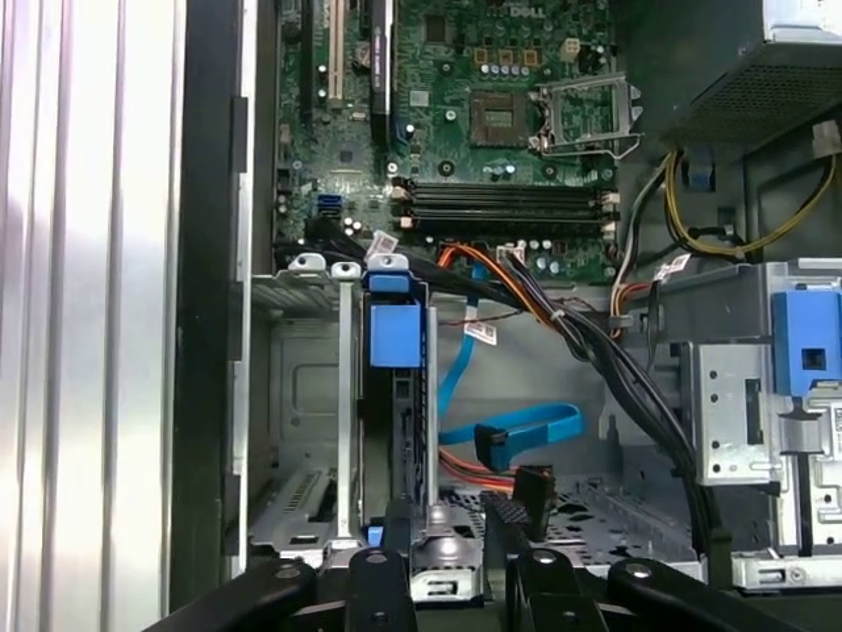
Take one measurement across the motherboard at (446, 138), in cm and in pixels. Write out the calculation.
Real span: about 25.0 cm
Endpoints: (278, 136), (635, 142)
Apparent span = sqrt((635 - 278)^2 + (142 - 136)^2) = 357 px
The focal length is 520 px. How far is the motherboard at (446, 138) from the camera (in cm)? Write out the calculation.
Depth = focal length * real span / apparent span = 520 * 25.0 / 357 = 36.4 cm
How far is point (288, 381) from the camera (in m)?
0.369
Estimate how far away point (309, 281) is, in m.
0.247
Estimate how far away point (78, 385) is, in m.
0.363
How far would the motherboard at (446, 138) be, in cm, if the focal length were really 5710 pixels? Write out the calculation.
Depth = focal length * real span / apparent span = 5710 * 25.0 / 357 = 399.9 cm
